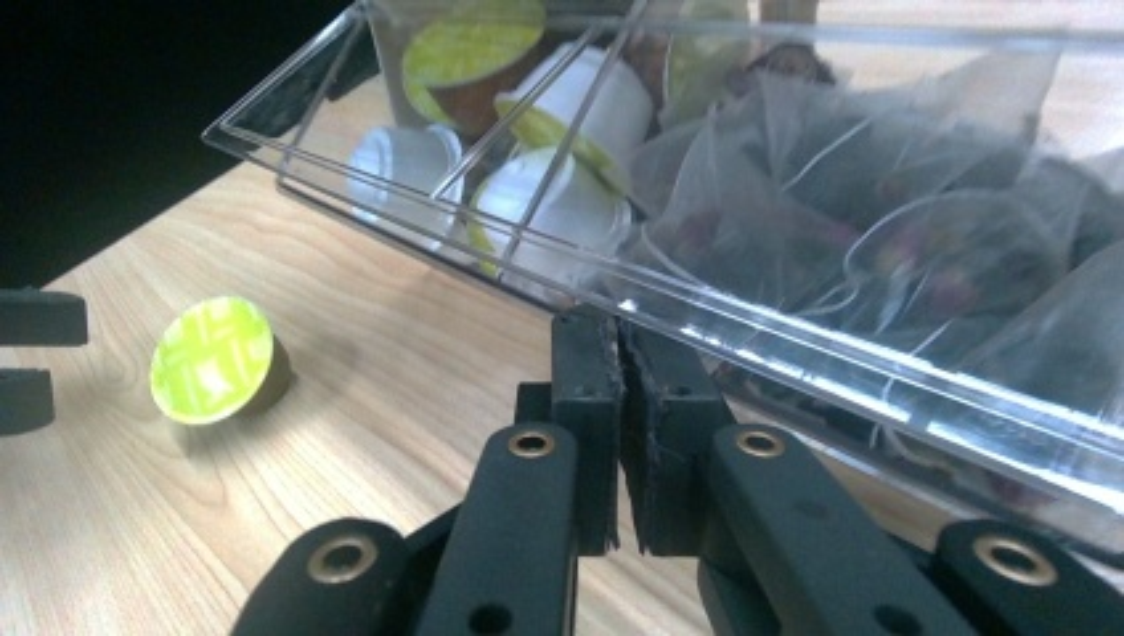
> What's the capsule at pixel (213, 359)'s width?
I'd estimate 5.2 cm.
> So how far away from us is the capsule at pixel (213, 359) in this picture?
The capsule at pixel (213, 359) sits about 23.0 cm away.
